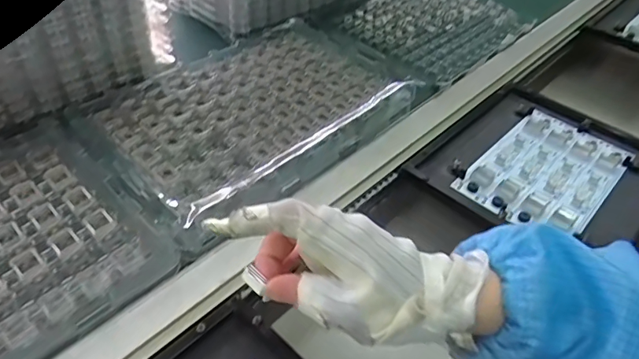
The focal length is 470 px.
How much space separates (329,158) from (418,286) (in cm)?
23.7

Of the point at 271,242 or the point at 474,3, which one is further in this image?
the point at 474,3

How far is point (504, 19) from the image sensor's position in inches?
29.89

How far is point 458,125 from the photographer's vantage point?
1.879 feet

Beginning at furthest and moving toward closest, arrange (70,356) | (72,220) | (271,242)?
1. (72,220)
2. (70,356)
3. (271,242)

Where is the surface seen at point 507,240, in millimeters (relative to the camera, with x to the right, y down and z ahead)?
(125, 41, 310)

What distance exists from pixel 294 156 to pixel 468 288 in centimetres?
22.2

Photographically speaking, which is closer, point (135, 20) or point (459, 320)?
point (459, 320)

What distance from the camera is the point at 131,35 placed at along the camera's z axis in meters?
0.537

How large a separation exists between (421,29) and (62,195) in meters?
0.537

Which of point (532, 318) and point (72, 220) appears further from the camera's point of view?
point (72, 220)

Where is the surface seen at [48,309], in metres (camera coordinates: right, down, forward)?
(-0.207, 0.099, 0.355)

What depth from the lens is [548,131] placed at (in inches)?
23.19

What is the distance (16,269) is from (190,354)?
0.152 m

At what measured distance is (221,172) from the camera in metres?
0.454

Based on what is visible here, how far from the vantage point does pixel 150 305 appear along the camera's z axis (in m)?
0.378

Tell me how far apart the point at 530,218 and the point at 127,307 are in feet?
1.270

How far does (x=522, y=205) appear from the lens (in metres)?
0.482

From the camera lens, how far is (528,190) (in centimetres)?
50.5

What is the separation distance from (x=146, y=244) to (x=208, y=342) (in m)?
0.096

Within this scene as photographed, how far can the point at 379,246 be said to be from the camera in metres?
0.276

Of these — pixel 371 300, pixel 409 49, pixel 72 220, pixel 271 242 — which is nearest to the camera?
pixel 371 300

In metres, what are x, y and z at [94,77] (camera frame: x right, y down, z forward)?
(-0.261, -0.118, 0.540)
